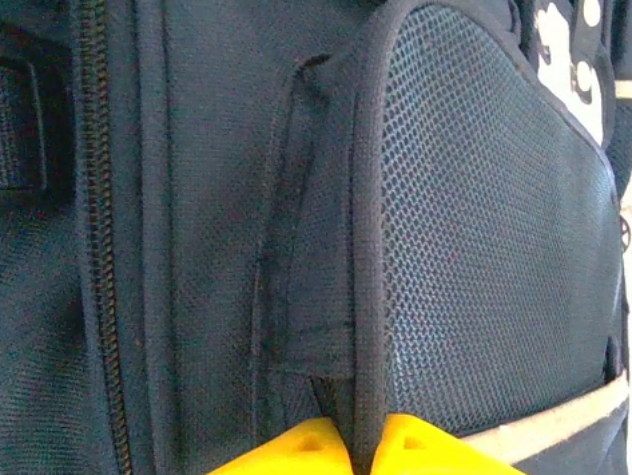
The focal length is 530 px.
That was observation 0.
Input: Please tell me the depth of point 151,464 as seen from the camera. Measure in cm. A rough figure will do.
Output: 11
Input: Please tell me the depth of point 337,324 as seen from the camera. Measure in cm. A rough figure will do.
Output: 9
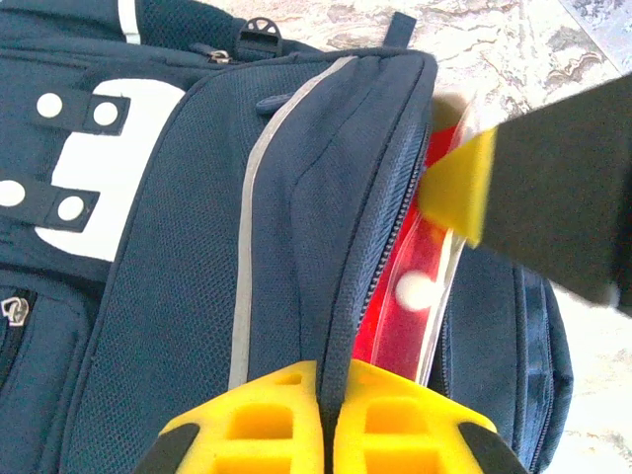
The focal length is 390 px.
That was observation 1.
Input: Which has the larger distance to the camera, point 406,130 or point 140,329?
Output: point 140,329
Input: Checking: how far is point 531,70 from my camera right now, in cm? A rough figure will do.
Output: 40
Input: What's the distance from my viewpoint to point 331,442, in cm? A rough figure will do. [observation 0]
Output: 8
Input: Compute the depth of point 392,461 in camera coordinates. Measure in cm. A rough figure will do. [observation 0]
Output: 7
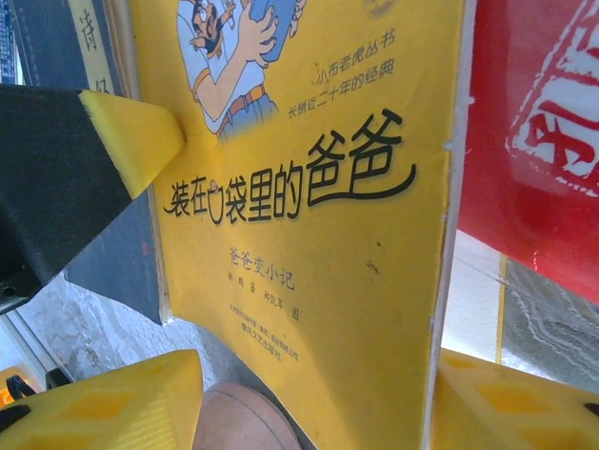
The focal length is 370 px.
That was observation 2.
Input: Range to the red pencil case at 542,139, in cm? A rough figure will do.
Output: 8
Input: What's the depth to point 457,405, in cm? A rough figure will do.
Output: 6
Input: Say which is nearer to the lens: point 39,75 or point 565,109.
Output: point 565,109
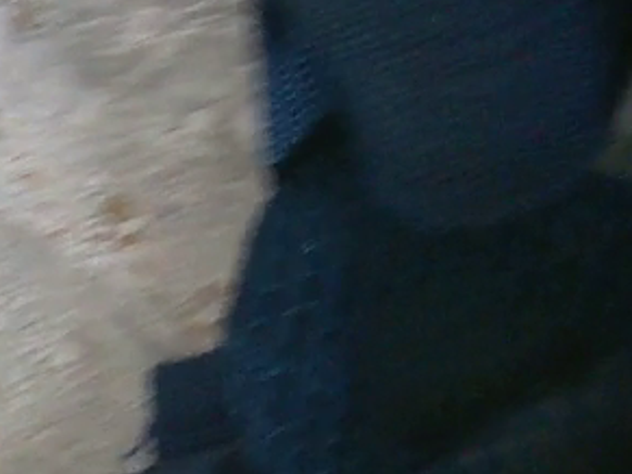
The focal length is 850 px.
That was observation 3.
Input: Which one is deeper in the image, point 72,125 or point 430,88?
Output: point 72,125
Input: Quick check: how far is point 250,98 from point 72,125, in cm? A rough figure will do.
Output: 3
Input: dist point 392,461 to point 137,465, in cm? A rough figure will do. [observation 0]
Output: 6
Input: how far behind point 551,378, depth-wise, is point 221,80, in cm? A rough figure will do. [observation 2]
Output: 3
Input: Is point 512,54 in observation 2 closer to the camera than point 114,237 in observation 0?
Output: yes
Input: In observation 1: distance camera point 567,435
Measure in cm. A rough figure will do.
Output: 30
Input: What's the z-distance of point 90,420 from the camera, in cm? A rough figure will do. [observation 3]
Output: 13
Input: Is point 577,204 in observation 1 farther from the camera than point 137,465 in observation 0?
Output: no
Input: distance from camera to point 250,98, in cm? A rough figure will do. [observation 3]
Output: 14
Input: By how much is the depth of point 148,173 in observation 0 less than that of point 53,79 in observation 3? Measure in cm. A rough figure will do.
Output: 4
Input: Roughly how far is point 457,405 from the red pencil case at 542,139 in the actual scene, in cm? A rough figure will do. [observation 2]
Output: 6
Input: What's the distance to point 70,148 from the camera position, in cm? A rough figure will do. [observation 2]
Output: 10
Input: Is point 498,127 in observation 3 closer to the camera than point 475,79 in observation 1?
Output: yes
